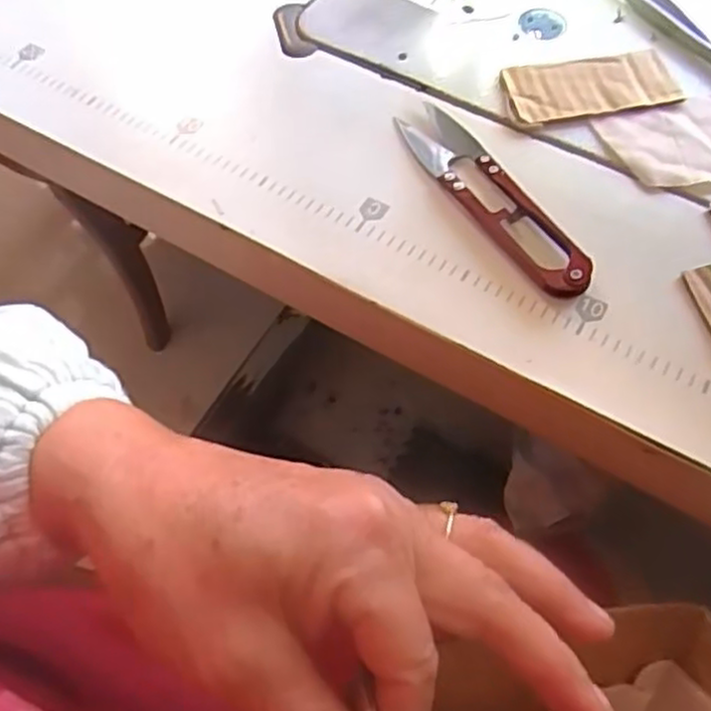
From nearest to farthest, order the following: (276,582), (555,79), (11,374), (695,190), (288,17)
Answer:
(276,582) → (11,374) → (695,190) → (555,79) → (288,17)

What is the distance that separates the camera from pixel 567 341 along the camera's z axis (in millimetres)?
277

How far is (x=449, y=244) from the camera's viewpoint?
30.0 centimetres

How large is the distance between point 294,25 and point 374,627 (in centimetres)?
30.5

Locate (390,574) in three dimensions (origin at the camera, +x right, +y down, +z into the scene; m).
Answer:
(0.010, 0.060, 0.204)

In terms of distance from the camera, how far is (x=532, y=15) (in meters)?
0.366

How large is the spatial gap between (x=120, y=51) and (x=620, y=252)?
0.269 metres

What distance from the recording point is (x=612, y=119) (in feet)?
1.065

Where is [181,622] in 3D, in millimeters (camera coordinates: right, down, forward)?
(-47, 72, 206)

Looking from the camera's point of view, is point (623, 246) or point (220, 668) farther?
point (623, 246)

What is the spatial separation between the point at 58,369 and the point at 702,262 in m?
0.248

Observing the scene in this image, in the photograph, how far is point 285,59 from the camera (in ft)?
1.194

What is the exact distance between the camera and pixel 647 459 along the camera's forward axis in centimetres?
26.4

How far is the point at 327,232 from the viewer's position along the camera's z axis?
30.9 cm

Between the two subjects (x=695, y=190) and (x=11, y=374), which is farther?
(x=695, y=190)

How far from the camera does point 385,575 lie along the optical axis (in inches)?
7.99

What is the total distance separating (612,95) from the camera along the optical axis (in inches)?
13.04

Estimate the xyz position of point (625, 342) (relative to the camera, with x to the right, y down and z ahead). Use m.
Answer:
(0.103, -0.005, 0.274)

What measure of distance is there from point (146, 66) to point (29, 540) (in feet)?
0.786

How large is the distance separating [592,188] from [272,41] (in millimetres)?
180

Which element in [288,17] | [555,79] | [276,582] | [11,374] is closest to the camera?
[276,582]

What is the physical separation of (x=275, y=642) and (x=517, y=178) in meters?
0.210
